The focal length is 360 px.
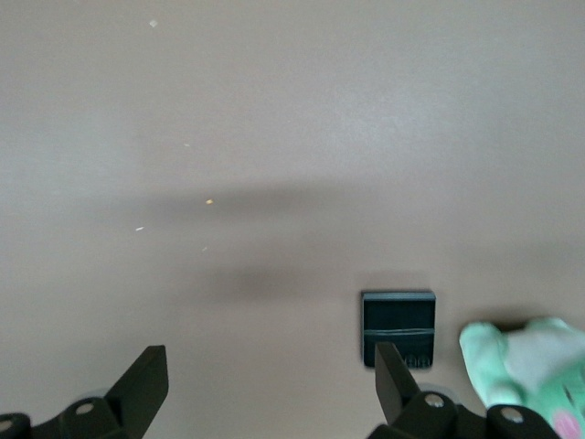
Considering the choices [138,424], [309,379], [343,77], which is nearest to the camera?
[138,424]

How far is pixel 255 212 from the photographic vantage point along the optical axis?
1.196ft

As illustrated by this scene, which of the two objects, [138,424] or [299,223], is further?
[299,223]

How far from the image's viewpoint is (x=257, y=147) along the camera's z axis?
1.155 ft

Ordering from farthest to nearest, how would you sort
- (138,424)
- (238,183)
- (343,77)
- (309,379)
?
(309,379) → (238,183) → (343,77) → (138,424)

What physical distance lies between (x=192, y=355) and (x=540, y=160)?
41.3cm

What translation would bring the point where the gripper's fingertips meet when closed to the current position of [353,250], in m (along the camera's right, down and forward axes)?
(0.071, -0.030, 0.199)

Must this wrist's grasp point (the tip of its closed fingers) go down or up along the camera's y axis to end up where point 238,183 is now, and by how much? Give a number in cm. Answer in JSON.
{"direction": "up", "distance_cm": 9.8}

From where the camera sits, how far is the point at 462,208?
34.5 cm

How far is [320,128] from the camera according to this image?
343mm

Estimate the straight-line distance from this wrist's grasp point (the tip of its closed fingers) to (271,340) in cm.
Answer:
23.8

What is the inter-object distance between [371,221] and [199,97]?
211mm

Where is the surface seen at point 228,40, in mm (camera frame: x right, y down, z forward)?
(-63, -172, 336)

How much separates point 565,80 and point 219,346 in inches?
16.95

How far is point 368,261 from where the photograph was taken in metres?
0.364

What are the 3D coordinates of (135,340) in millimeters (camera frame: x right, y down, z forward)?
(-183, 138, 405)

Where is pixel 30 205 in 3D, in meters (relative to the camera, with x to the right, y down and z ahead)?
(-0.291, -0.017, 0.386)

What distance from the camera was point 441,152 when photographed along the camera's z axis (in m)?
0.337

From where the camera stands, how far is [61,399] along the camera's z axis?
428 mm

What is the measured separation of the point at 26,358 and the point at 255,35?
455 mm

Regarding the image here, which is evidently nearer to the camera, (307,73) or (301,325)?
(307,73)

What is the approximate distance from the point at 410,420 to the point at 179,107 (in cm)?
33.9

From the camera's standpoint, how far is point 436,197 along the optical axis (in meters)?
0.346

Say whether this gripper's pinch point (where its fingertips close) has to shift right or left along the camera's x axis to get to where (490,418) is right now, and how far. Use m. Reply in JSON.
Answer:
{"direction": "right", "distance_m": 0.065}

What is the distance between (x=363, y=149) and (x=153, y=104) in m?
0.214

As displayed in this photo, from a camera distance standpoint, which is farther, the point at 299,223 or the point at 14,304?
the point at 14,304

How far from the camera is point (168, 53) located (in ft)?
1.125
